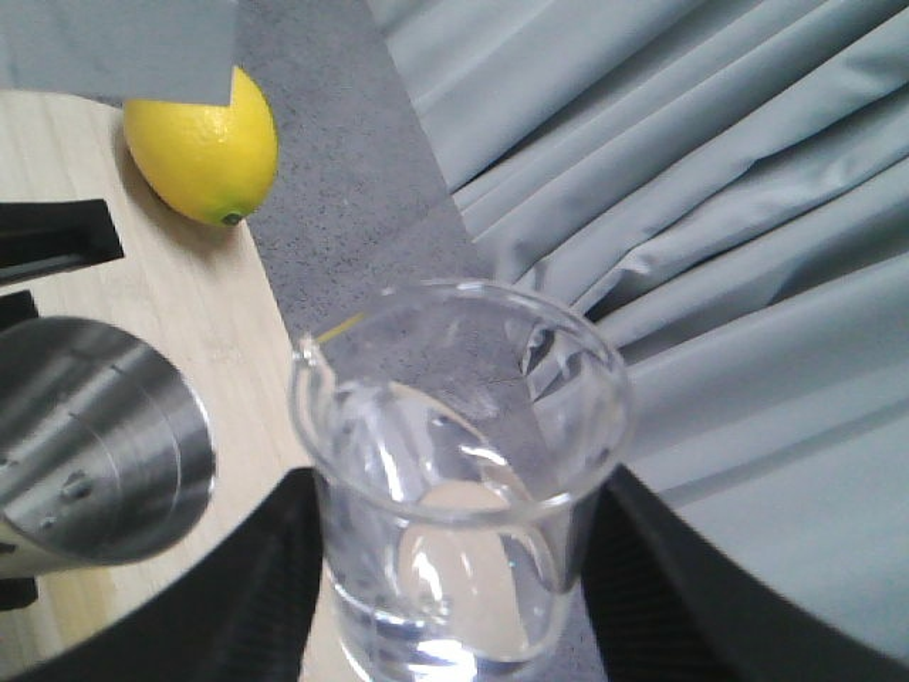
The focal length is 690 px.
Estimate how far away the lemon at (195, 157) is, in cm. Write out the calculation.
True span: about 6.1 cm
Edge pixels: (142, 174), (276, 132)
Span in pixels = sqrt((276 - 142)^2 + (174 - 132)^2) = 140 px
Depth = focal length * true span / span in pixels = 690 * 6.1 / 140 = 30.1 cm
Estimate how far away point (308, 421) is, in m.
0.099
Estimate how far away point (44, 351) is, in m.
0.137
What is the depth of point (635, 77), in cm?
63.1
